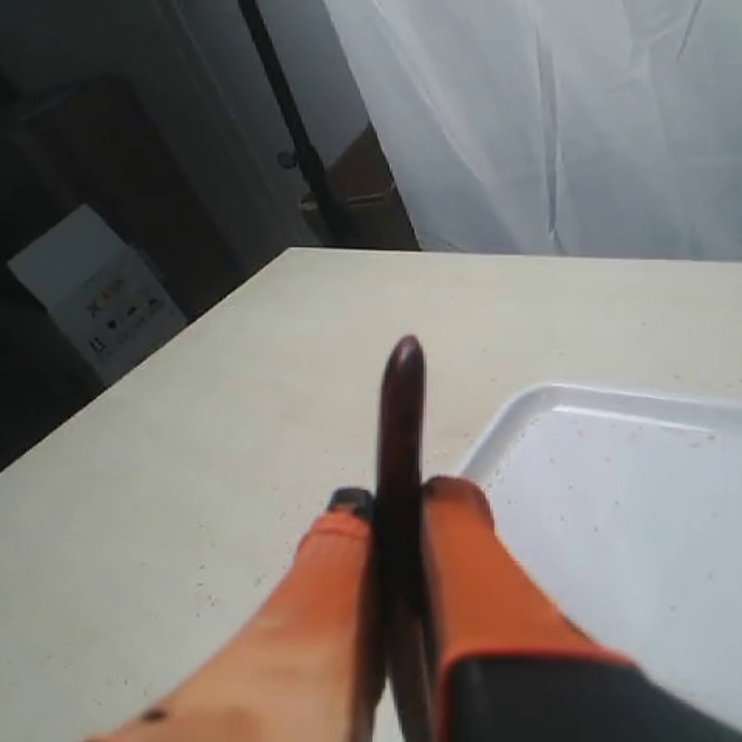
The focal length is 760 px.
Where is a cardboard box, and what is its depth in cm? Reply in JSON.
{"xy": [93, 285], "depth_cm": 141.2}
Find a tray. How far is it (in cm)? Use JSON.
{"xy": [708, 534], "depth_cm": 35.1}
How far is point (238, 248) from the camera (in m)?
1.772
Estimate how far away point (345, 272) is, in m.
0.751
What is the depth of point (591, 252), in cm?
77.0
